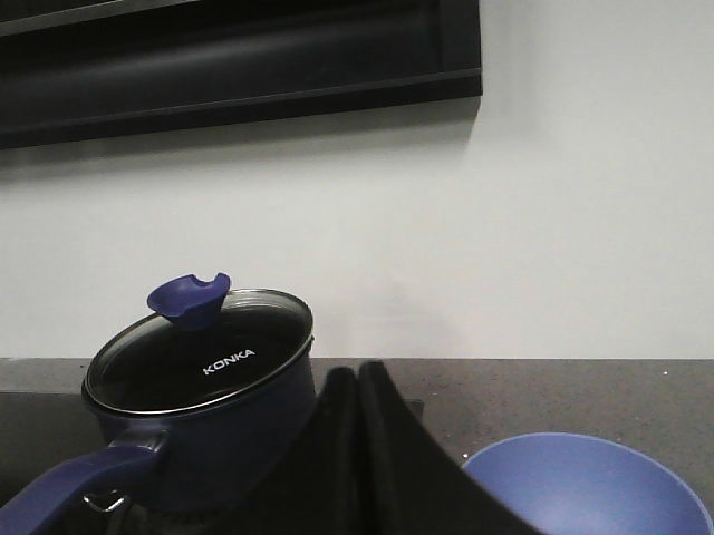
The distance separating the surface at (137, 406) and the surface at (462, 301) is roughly 396 millimetres.
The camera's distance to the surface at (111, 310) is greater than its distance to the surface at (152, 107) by 173 millimetres.
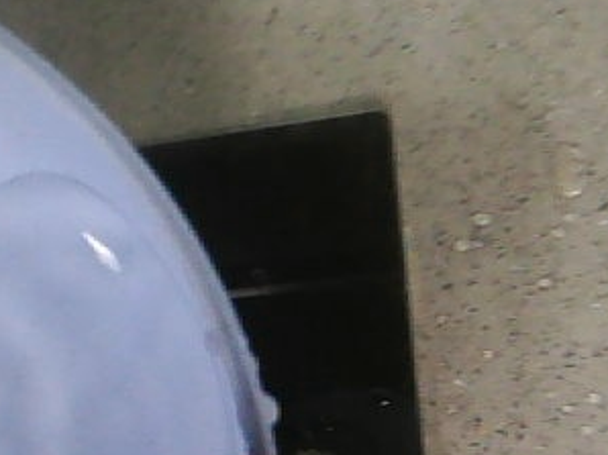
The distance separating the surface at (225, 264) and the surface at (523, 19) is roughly 148 millimetres.
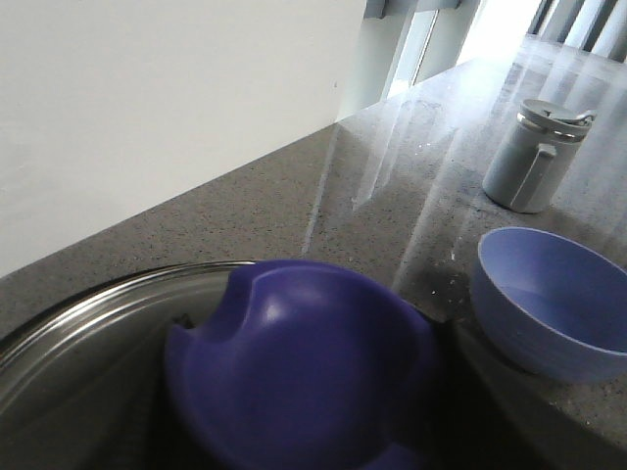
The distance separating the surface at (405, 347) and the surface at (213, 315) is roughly 42 millimetres.
